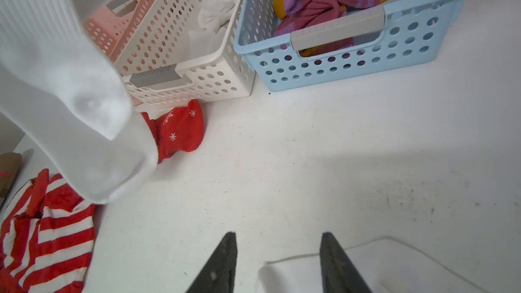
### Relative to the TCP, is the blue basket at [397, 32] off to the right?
yes

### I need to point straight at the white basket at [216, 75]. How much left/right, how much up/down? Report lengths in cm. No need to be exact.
Move the gripper 7 cm left and 3 cm up.

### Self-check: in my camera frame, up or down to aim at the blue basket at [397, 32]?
Up, toward the blue basket at [397, 32].

